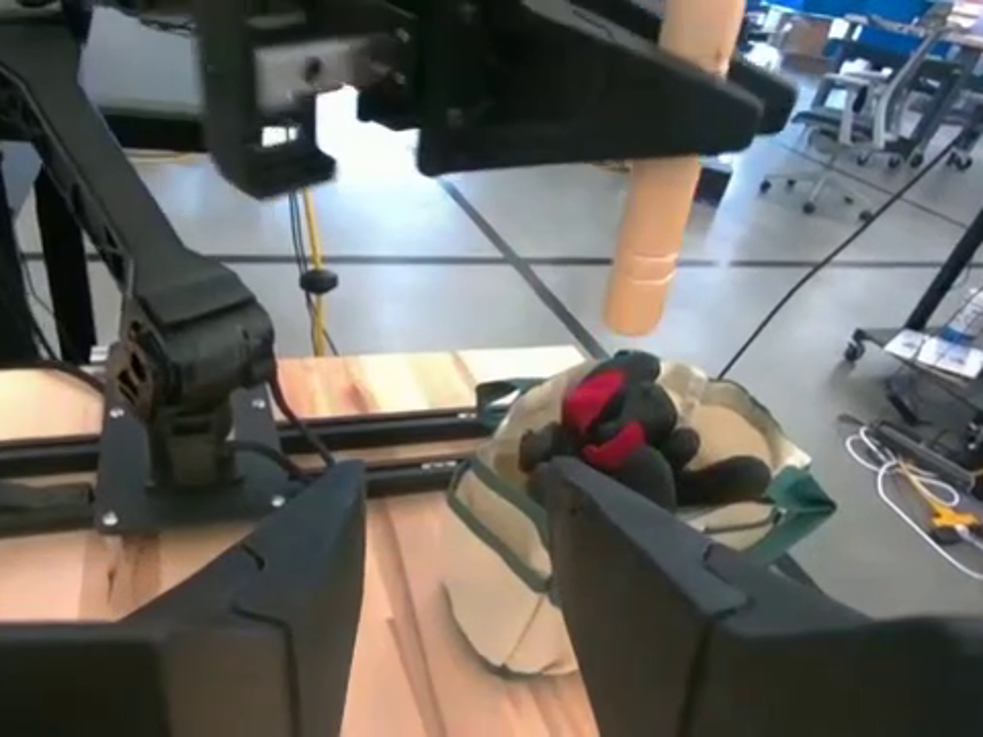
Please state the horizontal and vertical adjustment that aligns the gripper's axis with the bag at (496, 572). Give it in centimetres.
4.3 to the right, 17.7 down
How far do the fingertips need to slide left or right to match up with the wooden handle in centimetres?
5.6 to the right
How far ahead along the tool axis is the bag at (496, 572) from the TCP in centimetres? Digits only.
20.8
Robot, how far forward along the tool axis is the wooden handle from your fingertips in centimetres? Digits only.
8.7
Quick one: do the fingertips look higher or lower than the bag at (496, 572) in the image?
higher
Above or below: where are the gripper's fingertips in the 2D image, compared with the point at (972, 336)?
below
